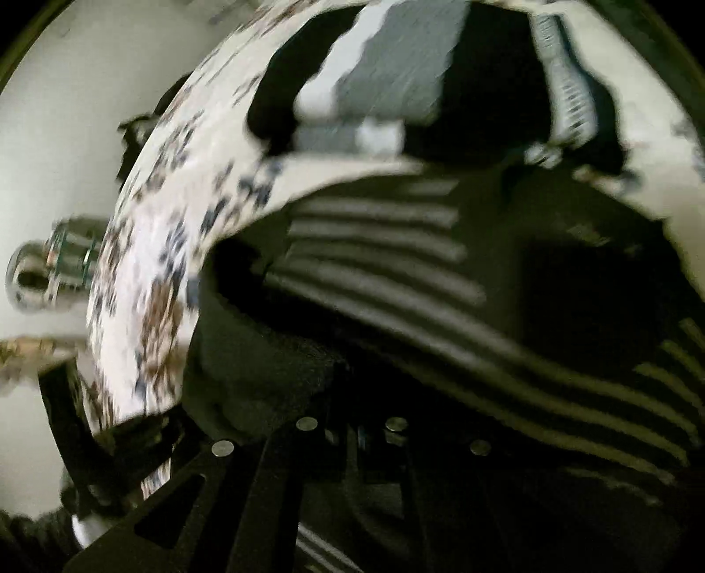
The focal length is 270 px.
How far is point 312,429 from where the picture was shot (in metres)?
0.086

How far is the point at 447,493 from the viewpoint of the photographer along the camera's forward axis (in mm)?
53

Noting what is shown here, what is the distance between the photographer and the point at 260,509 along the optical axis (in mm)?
49

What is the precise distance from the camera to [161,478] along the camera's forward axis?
0.219 meters

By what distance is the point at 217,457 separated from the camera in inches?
2.58

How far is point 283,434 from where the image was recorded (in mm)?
81

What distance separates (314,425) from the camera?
8.8cm

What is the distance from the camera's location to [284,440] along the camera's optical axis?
7.8cm

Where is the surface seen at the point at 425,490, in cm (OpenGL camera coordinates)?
(2.0, -4.9, -5.5)

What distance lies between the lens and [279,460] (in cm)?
6.9
